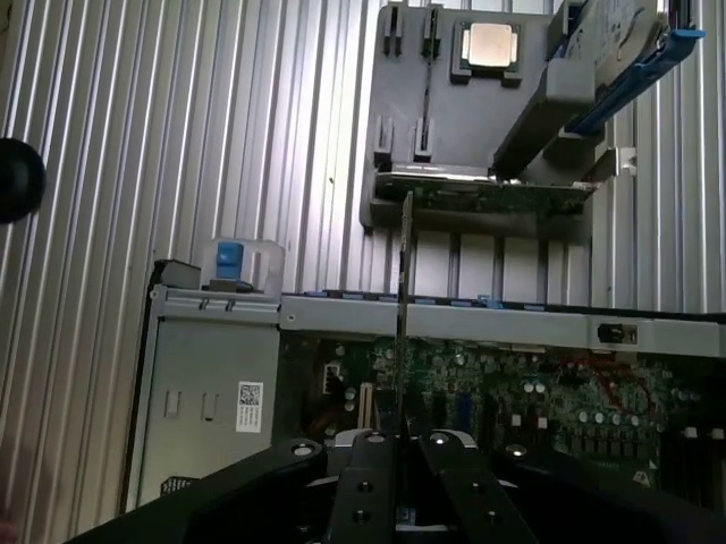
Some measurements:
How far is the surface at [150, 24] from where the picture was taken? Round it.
44 centimeters

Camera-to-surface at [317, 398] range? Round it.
36 centimeters

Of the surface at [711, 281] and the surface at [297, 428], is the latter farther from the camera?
No

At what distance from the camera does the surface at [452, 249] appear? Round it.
40 centimeters

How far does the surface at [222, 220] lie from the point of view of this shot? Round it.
41 centimeters

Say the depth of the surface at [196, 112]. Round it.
43 centimeters

